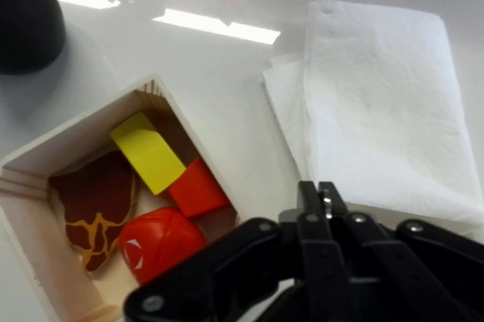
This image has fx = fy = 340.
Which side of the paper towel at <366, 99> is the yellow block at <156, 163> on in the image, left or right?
Left.
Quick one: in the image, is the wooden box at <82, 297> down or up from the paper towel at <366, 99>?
Down.
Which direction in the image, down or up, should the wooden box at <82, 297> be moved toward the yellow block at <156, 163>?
Up.
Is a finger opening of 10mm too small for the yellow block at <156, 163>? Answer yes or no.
Yes.
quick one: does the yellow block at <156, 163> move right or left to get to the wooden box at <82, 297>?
Left.
